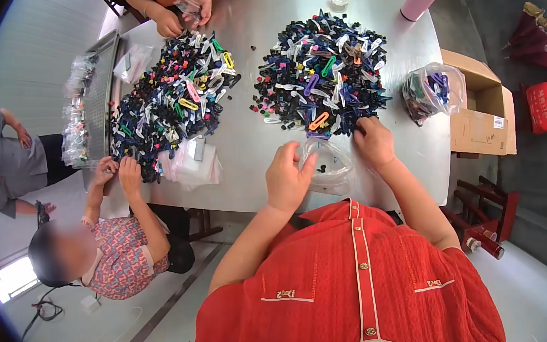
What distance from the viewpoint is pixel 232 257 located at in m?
0.37

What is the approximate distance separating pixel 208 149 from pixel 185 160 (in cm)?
7.8

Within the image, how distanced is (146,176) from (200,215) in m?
0.68

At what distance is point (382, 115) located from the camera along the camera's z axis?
46.6 centimetres

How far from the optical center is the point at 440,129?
0.42m

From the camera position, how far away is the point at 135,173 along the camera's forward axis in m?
0.55

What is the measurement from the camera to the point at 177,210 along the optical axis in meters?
0.89

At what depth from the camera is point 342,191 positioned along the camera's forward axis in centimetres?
50.8

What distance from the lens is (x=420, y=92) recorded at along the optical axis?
1.097 feet

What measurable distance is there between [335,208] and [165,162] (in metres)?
0.49

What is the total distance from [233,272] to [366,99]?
1.581ft

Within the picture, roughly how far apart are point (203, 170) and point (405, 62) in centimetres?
63.9

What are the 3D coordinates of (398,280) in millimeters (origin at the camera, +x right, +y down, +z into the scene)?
(138, 126, 182)

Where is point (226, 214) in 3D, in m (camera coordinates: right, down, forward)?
(-0.354, 0.320, 1.503)

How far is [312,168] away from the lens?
381 millimetres

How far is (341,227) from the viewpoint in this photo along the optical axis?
30.7cm

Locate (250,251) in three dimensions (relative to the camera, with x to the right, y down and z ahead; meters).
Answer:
(-0.043, 0.145, 0.359)
